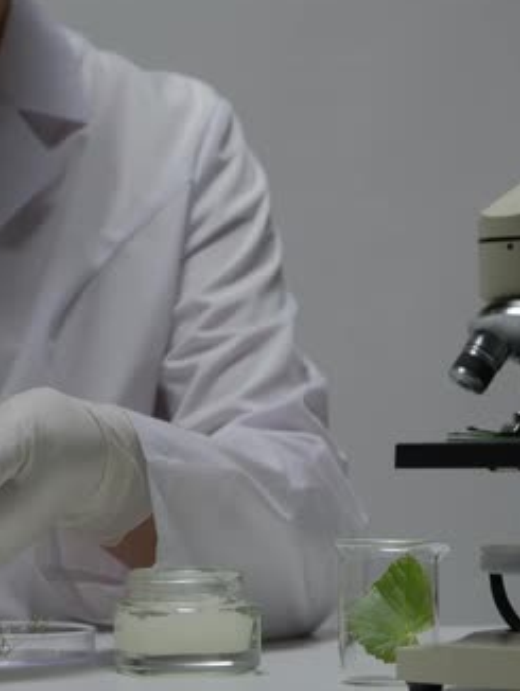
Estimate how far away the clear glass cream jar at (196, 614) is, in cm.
135.8
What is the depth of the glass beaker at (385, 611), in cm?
132.9
